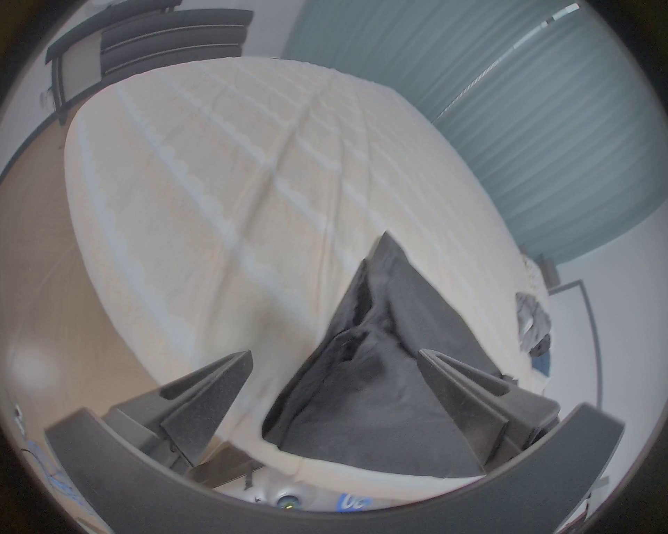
- How far does the camera sit from the spot at 193,204 in cm? Roughly is fine. Number only.
= 12
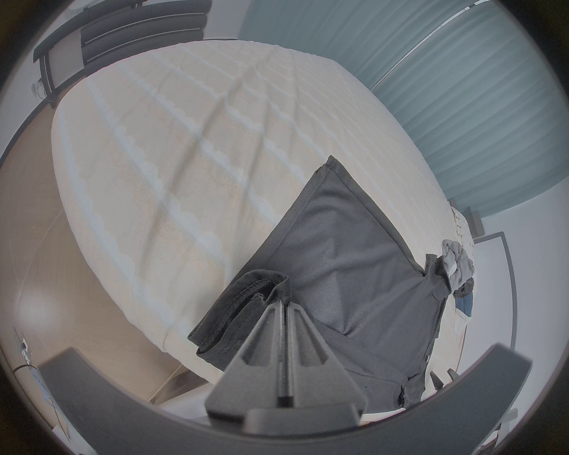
- How far does the camera sit from the spot at 154,162 in cm? Roughly is fine. Number only.
= 13
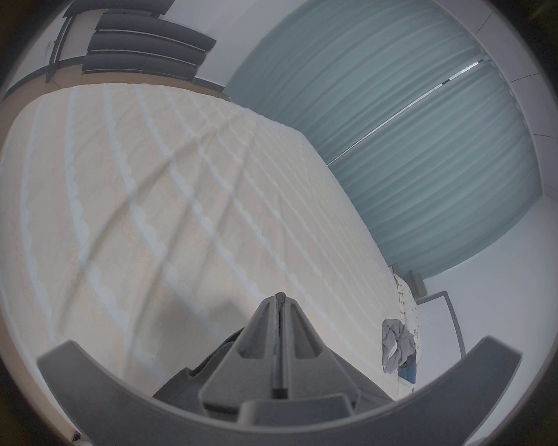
- How far does the camera sit from the spot at 299,261 in cm? Roughly is fine. Number only.
= 31
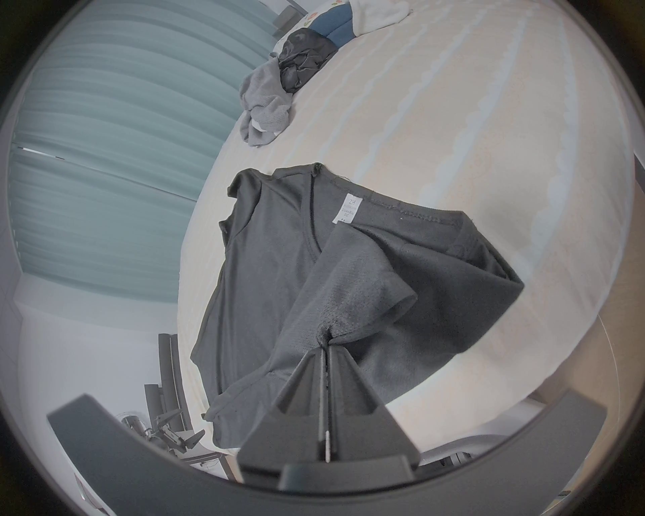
- How far does the camera sit from the spot at 437,258 in cm? Roughly is fine. Number only.
= 9
